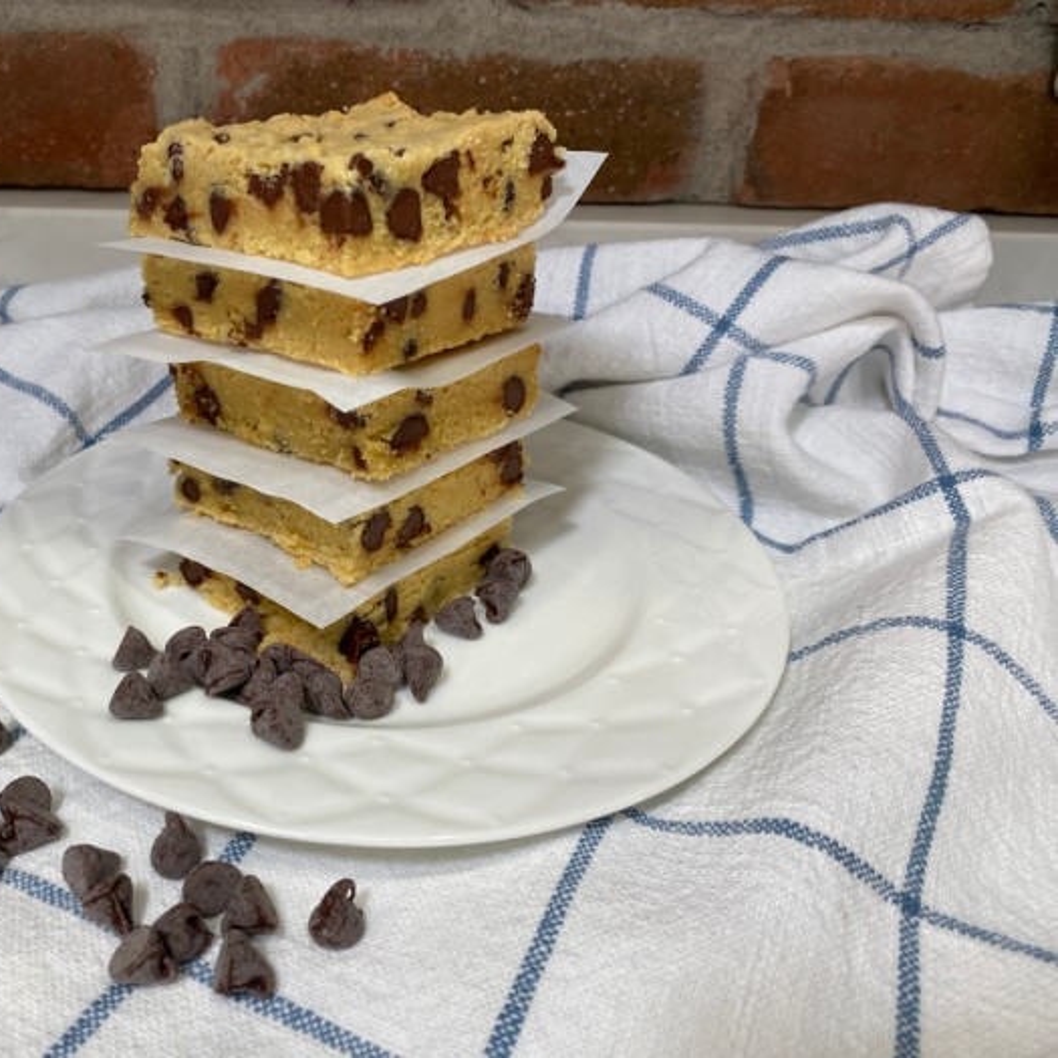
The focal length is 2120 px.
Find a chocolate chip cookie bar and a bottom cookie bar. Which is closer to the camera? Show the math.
Chocolate chip cookie bar: at (347, 184), depth ~ 42.3 cm
Bottom cookie bar: at (369, 615), depth ~ 47.4 cm
Compare the depths: 42.3 < 47.4
Answer: chocolate chip cookie bar
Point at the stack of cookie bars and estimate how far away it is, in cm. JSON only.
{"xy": [349, 232], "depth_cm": 42.7}
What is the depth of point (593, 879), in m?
0.413
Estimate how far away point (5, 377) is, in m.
0.575
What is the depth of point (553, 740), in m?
0.434
